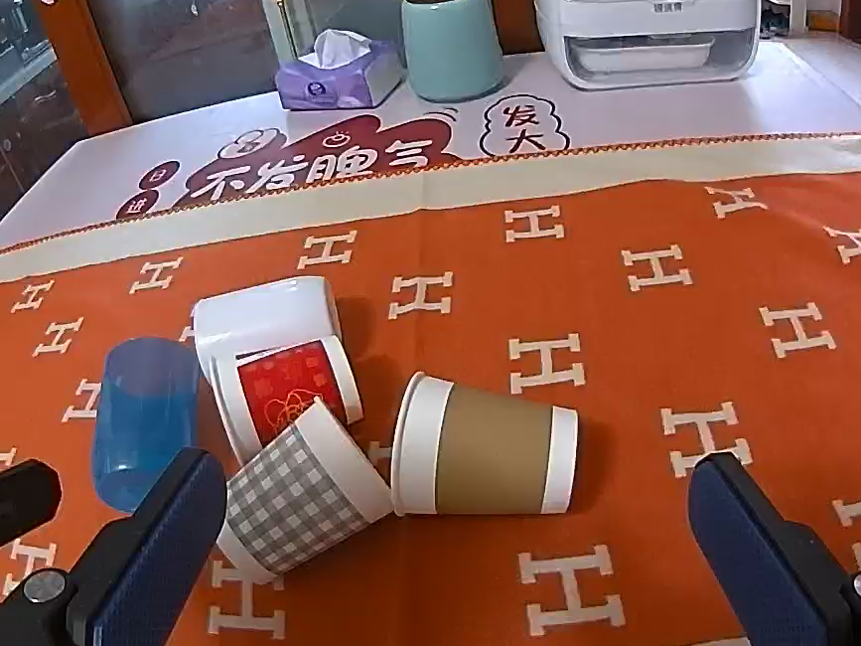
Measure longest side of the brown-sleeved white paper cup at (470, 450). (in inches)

Roughly 3.4in.

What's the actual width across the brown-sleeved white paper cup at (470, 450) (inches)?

Roughly 2.4in.

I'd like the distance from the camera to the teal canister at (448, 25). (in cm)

Roughly 64.2cm.

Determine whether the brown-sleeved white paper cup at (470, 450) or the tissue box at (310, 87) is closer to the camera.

The brown-sleeved white paper cup.

